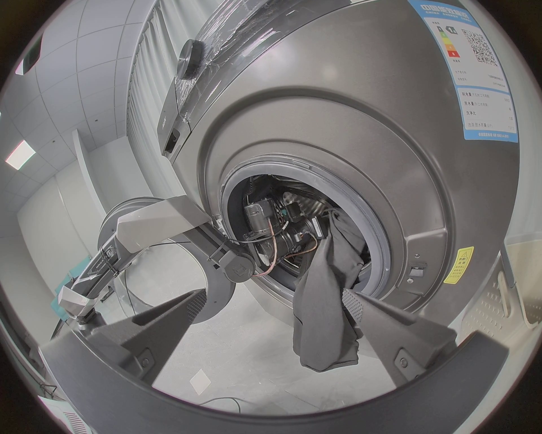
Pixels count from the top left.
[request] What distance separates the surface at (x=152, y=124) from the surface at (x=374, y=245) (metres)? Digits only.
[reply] 2.377
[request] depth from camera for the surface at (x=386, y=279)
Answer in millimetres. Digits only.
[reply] 149
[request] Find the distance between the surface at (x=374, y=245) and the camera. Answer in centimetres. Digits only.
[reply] 14.1
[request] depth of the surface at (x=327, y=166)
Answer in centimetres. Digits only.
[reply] 13.5
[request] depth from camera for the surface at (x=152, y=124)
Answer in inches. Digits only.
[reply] 53.3
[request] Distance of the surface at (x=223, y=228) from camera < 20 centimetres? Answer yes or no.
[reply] No
